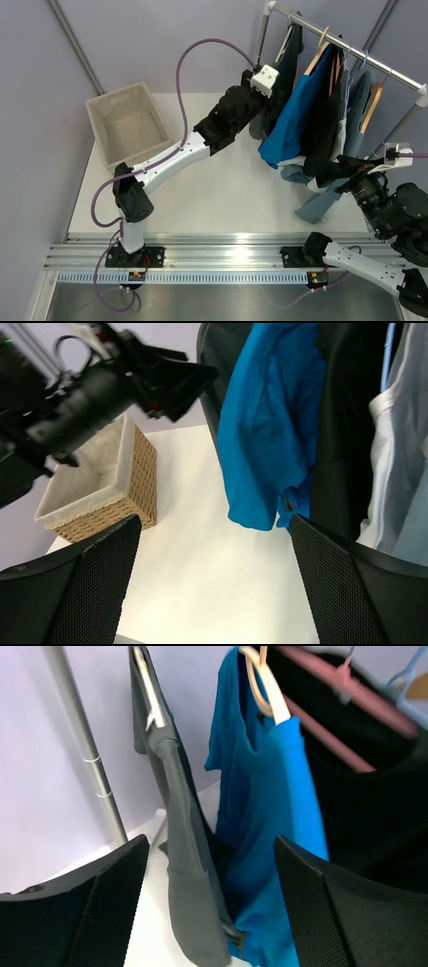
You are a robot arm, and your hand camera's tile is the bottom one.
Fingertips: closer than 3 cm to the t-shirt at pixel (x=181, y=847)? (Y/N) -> N
